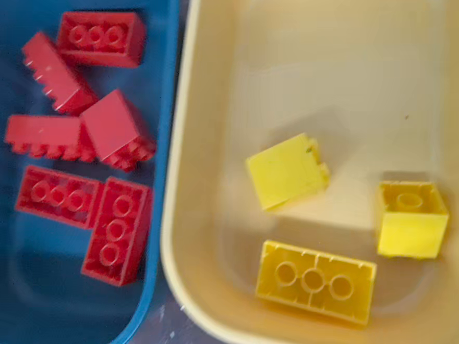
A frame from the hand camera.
What is the real-world size of the yellow lego located at (311, 280) at its longest?

6.5 cm

